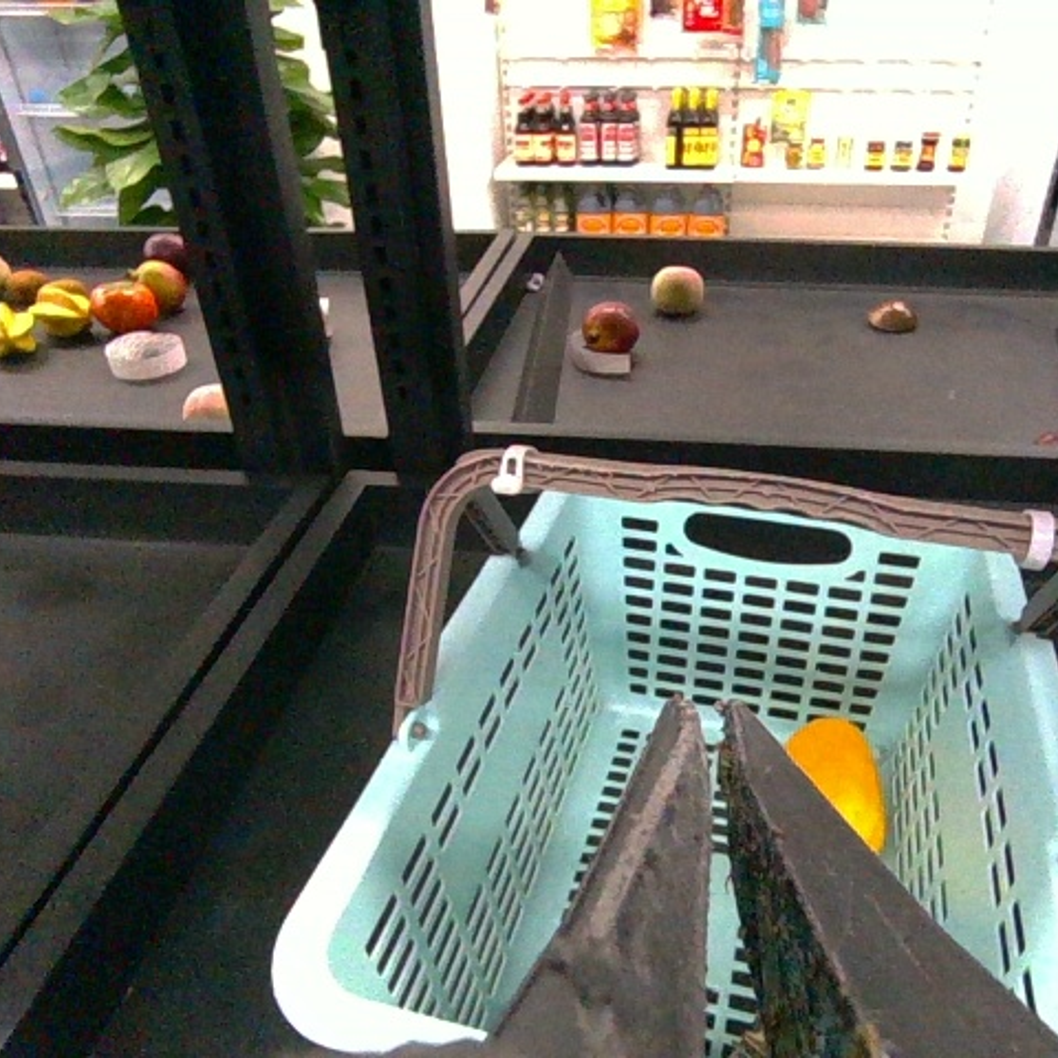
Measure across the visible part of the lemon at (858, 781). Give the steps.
True size ≈ 7.3 cm
Edge pixels: (809, 723), (887, 816)
Apparent size = √((887 − 809)² + (816 − 723)²) = 121 px
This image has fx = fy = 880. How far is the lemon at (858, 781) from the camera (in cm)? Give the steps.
Depth = focal length × true size ÷ apparent size = 880 × 7.3 ÷ 121 = 53.1 cm
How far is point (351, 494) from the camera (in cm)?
82.1
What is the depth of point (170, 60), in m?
0.645
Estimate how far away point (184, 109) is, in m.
0.663
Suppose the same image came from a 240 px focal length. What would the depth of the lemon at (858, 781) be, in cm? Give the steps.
Depth = focal length × true size ÷ apparent size = 240 × 7.3 ÷ 121 = 14.5 cm
